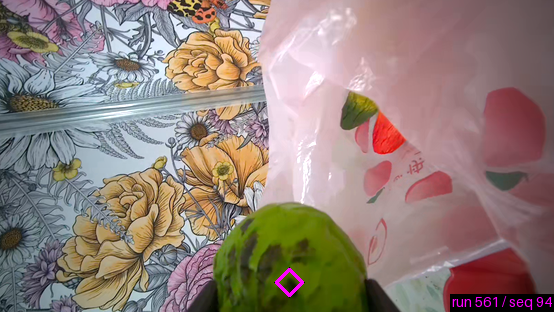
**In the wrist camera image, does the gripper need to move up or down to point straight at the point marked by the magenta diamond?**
up

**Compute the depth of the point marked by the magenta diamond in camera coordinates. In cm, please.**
7.2

